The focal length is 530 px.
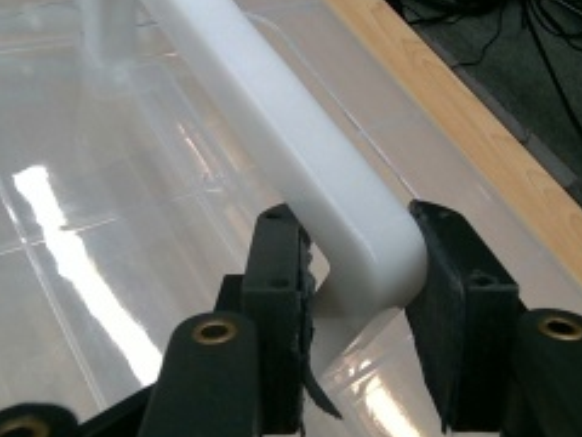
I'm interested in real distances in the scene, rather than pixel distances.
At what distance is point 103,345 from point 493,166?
12.31 inches

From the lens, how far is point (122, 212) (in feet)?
0.980

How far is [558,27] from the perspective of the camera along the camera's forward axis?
1.558 m

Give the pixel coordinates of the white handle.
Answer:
(263,98)

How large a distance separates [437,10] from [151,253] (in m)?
1.461

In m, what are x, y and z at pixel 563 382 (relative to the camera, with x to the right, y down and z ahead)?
(0.032, 0.019, 0.061)

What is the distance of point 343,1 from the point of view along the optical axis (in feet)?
1.597

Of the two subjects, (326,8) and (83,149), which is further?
(326,8)

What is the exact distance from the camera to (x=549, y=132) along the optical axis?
52.91 inches

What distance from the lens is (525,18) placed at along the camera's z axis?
1.543 meters

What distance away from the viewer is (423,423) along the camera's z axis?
0.976 ft

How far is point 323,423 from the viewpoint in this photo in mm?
292

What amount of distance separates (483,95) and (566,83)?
27.5cm

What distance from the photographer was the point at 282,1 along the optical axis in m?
0.469

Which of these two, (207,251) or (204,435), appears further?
(207,251)

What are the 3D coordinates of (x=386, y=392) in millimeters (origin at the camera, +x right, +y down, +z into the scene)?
(55, 100, 304)

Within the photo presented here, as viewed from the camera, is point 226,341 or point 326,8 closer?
point 226,341

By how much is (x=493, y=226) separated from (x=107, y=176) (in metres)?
0.265
